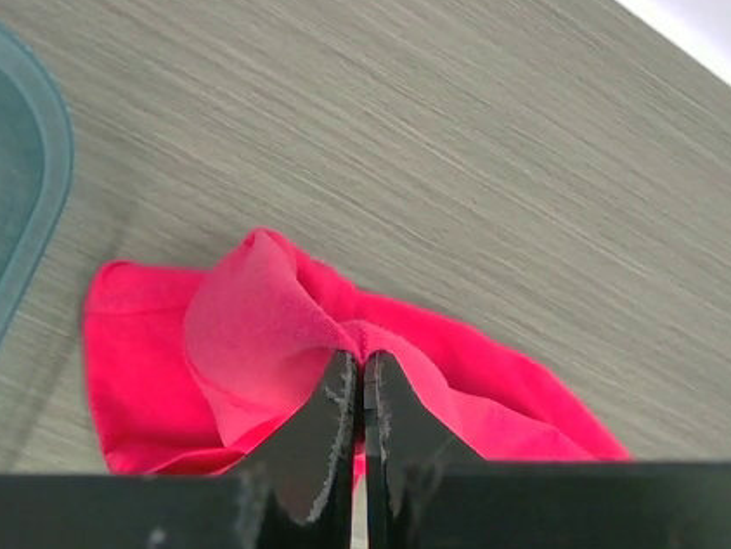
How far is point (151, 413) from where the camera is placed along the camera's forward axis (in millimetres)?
384

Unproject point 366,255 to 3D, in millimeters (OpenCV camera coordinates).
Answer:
(1, -13, 455)

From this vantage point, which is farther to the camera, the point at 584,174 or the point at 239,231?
the point at 584,174

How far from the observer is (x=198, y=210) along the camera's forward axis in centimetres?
42.1

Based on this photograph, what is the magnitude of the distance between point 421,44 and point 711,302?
0.316 metres

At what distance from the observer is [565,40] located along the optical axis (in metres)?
0.541

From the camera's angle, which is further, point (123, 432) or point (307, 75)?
point (307, 75)

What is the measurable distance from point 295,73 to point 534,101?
18.8 cm

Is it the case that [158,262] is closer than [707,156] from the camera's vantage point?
Yes

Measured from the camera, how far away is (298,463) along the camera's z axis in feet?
0.280

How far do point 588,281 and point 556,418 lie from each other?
0.111 metres

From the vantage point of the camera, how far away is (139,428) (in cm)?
38.1

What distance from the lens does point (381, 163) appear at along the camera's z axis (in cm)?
46.9

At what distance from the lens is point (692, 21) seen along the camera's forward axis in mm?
569

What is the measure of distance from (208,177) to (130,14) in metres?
0.112

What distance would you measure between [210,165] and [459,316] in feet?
0.637

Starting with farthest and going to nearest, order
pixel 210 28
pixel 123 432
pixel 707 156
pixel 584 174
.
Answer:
pixel 707 156, pixel 584 174, pixel 210 28, pixel 123 432

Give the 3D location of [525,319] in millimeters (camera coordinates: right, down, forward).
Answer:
(116, 33, 489)

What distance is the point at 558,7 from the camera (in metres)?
0.544

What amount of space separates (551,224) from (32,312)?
0.355 metres

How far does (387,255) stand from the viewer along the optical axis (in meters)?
0.460

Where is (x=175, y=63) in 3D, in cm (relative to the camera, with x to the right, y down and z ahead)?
(-11.9, -13.3, 43.1)

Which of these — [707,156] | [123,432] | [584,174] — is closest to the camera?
[123,432]
